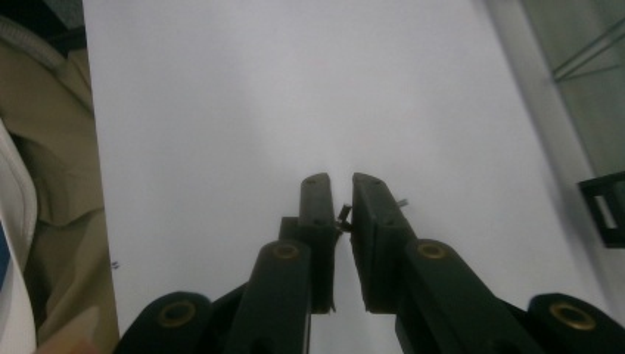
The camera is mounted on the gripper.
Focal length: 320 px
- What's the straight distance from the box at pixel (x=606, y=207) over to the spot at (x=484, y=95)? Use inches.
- 2.4 in.
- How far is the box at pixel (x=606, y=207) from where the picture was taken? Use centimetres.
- 11.7 cm.
